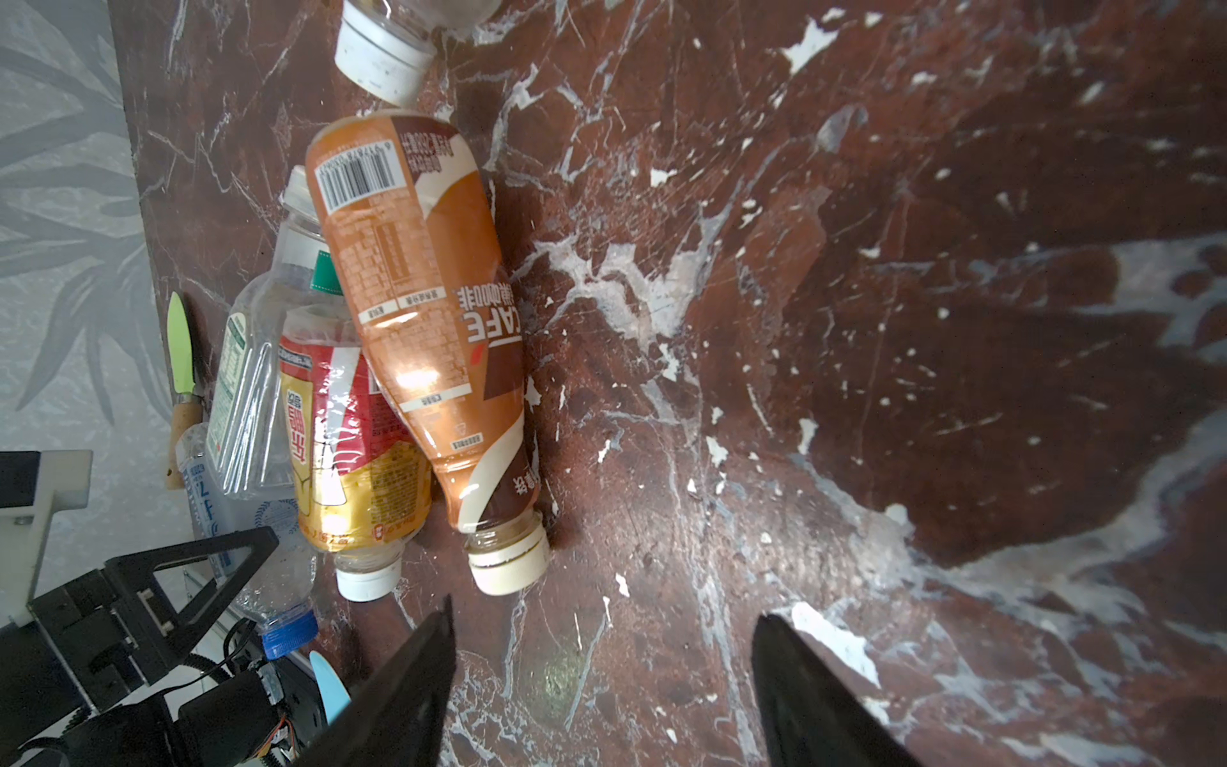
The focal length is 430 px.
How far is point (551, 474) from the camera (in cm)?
18.8
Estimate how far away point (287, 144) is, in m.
0.285
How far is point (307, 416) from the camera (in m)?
0.179
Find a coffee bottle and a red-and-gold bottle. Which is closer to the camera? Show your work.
Coffee bottle: at (425, 318), depth ~ 14.2 cm
Red-and-gold bottle: at (352, 438), depth ~ 18.2 cm
Compare the depths: 14.2 < 18.2
Closer: coffee bottle
